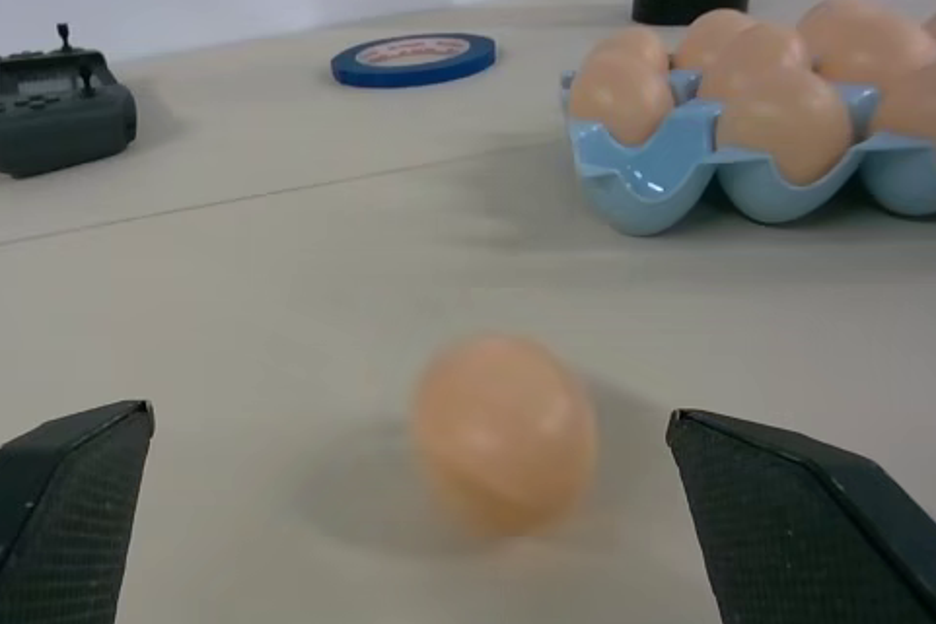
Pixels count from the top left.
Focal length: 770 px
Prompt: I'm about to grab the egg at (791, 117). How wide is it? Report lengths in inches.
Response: 1.6 in

